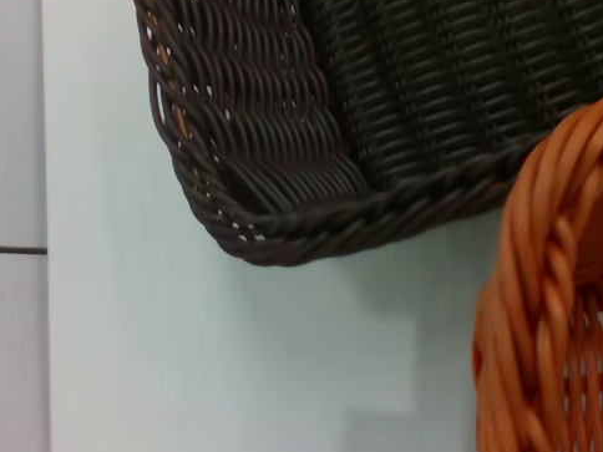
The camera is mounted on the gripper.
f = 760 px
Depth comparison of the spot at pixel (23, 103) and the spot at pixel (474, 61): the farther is the spot at pixel (23, 103).
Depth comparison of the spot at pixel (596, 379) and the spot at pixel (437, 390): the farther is the spot at pixel (437, 390).
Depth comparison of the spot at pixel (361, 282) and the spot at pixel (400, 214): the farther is the spot at pixel (361, 282).
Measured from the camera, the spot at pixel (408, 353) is 32.9 centimetres away.
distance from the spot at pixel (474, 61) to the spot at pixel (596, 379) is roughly 13.4 centimetres
